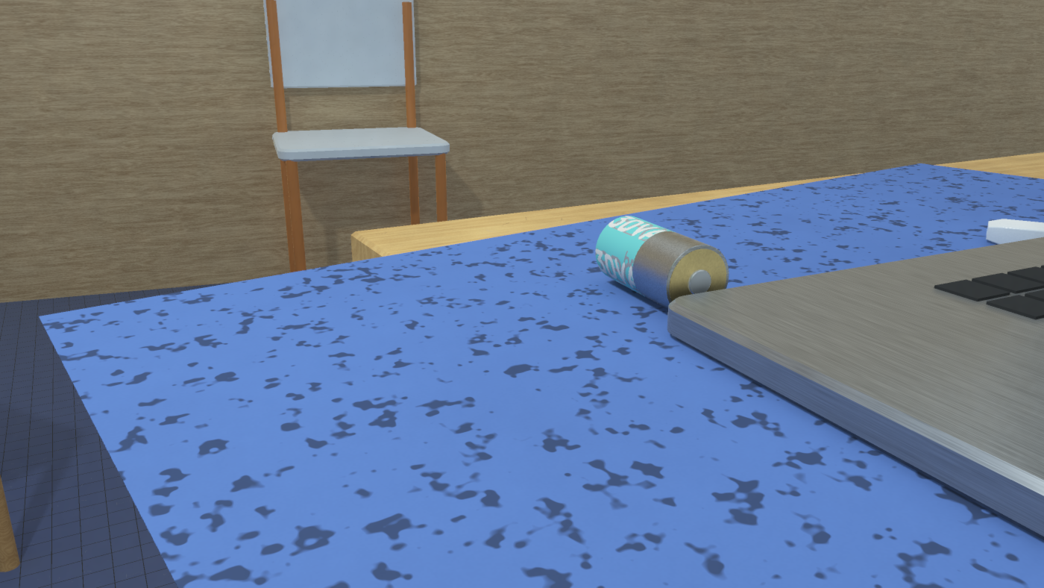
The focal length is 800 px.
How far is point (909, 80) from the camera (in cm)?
307.6
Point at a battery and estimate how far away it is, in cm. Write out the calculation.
Location: (658, 260)
Opposite edges: (648, 298), (673, 232)
Size in the image = sqrt((673 - 648)^2 + (298 - 232)^2) = 71 px
Actual size: about 2.5 cm
Distance = focal length * actual size / size in the image = 800 * 2.5 / 71 = 28.2 cm
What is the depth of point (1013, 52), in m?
3.196
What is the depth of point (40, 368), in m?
1.844
